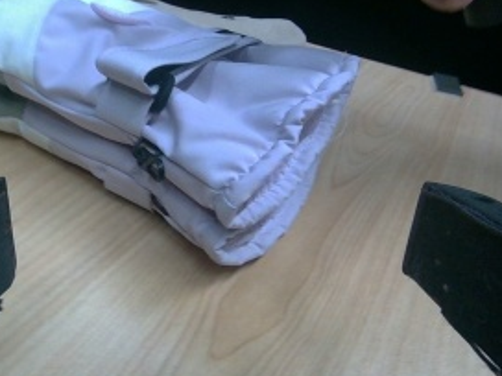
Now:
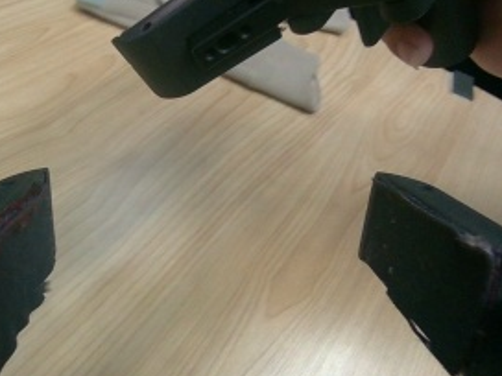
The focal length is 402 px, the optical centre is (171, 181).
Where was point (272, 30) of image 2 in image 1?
moved
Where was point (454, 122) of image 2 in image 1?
[448, 116]
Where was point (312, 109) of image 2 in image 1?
hidden
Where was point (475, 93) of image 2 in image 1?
[464, 90]
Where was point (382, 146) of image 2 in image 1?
[364, 141]
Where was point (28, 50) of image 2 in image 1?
out of view
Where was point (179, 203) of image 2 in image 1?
[85, 213]
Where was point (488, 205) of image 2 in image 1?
out of view
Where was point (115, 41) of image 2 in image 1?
moved
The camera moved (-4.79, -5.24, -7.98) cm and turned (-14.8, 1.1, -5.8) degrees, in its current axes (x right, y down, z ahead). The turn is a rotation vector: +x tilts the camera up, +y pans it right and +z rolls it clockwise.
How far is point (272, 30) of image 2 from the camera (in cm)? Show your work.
In image 1: it moved, so can't triangulate
Depth: about 10.3 cm
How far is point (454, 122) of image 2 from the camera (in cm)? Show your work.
In image 1: (448, 116)
Lens distortion: small
Without the rotation = (448, 116) rotated by (14.8, -1.1, 5.8) degrees = (466, 35)
Shift in y = 35 - 122 = -87 px
Pixels from centre = 35 - 181 = -146 px
Depth = (focal length * move down - pixels from centre * move ahead) / shift = (402 * (-5.24) - (-146) * (-7.98)) / (-87) = (-2106.48 - 1165.08) / (-87) = -3271.56 / (-87) = 37.6 cm
